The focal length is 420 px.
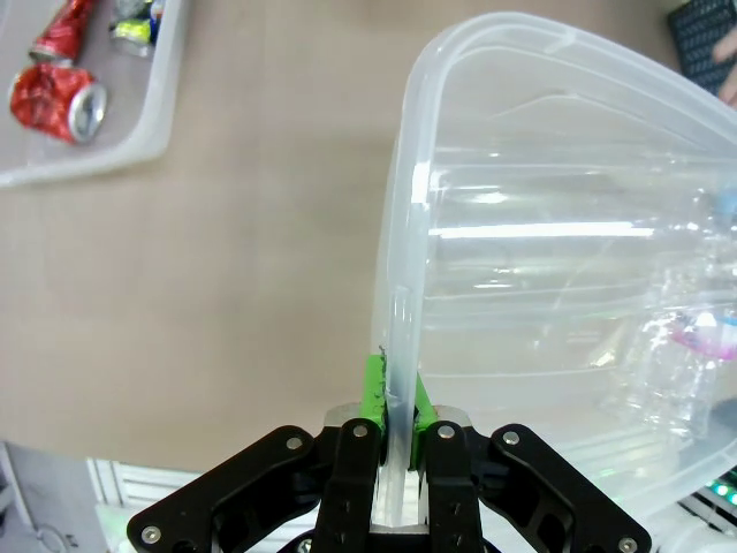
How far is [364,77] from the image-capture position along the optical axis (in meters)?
0.344

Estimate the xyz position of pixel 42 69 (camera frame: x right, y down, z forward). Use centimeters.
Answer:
(-29.0, -18.9, 25.1)

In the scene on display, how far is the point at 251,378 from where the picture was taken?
36.1 cm

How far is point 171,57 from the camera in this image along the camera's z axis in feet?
1.033

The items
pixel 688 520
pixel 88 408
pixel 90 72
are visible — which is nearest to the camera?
pixel 90 72

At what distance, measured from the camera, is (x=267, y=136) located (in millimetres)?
338

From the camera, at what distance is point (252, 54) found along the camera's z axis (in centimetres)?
32.7

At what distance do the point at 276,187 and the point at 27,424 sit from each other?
38.6cm

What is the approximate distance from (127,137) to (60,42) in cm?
11.9

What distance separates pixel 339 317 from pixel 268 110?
0.633ft

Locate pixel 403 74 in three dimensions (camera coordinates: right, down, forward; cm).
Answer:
(3.2, -19.0, 34.8)

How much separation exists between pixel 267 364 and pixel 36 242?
0.868ft

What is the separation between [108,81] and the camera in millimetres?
308

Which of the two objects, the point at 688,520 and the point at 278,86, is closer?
the point at 278,86

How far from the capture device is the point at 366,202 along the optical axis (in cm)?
35.7

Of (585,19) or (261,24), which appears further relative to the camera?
(585,19)

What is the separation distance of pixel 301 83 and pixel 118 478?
23.12 inches

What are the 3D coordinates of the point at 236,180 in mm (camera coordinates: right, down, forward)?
(-113, -88, 339)

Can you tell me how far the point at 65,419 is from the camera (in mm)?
339

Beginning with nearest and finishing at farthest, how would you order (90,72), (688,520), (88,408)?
(90,72) < (88,408) < (688,520)

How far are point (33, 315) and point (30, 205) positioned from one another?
109 mm

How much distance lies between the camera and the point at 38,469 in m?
1.149
